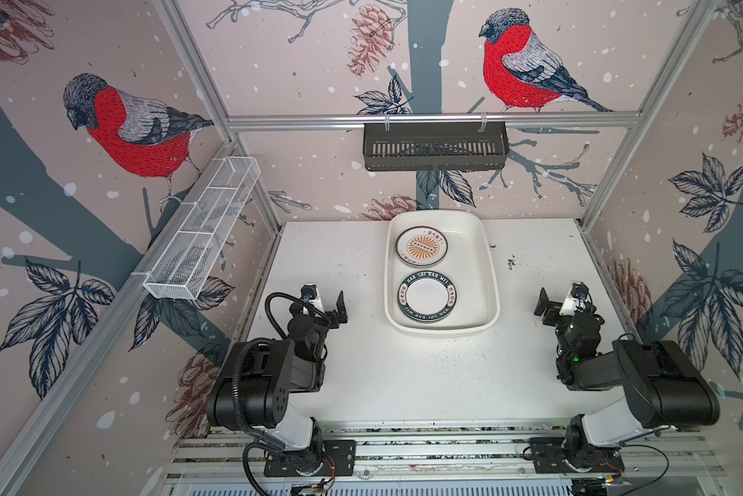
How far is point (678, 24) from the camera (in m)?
0.780
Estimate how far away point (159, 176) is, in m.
0.739
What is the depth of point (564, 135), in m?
1.003
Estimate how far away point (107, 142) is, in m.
0.613
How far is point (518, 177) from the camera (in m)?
1.136
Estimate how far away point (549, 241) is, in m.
1.186
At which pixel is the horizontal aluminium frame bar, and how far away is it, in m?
(431, 121), 0.927 m
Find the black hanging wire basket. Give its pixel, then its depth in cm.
(386, 146), 95.6 cm
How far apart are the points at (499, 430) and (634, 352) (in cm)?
44.1
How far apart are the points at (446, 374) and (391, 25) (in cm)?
90.1
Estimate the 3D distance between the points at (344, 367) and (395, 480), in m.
0.297
